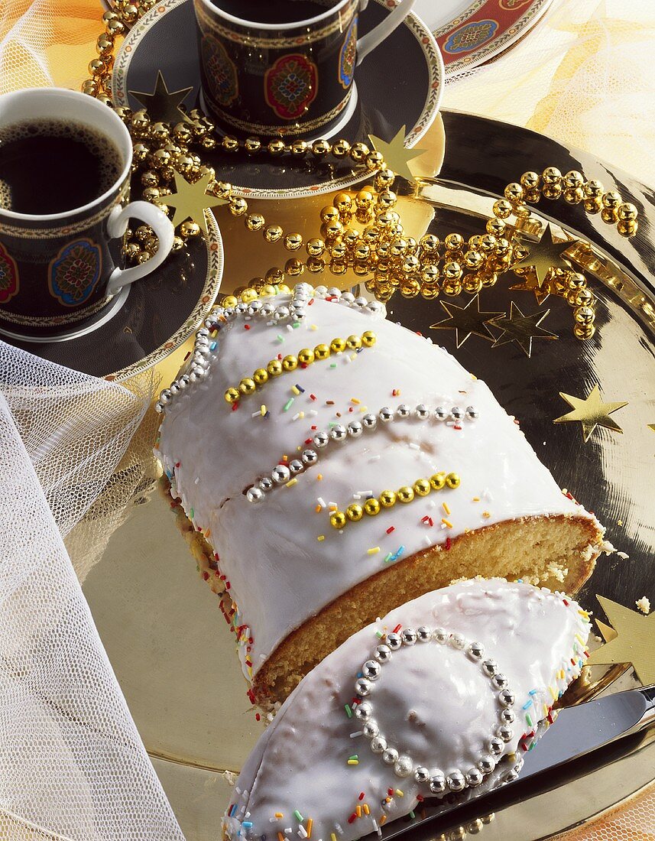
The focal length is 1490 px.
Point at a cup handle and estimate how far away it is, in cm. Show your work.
Location: (160, 233)
Edge pixels: (115, 294), (150, 203)
Span in the image = sqrt((150 - 115)**2 + (294 - 203)**2) = 97 px
Real span ~ 4.0 cm
Depth = focal length * real span / span in the image = 1490 * 4.0 / 97 = 61.4 cm
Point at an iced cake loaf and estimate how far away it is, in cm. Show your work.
Location: (350, 476)
Edge pixels: (161, 398), (588, 573)
Span in the image = sqrt((588 - 161)**2 + (573 - 398)**2) = 461 px
Real span ~ 16.8 cm
Depth = focal length * real span / span in the image = 1490 * 16.8 / 461 = 54.3 cm
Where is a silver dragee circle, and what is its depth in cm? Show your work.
Location: (405, 759)
Edge pixels: (380, 644), (508, 778)
Span in the image = sqrt((508 - 380)**2 + (778 - 644)**2) = 185 px
Real span ~ 6.2 cm
Depth = focal length * real span / span in the image = 1490 * 6.2 / 185 = 49.9 cm
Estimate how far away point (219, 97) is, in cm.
66.4
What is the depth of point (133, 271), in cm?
62.9
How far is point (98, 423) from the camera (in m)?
0.618
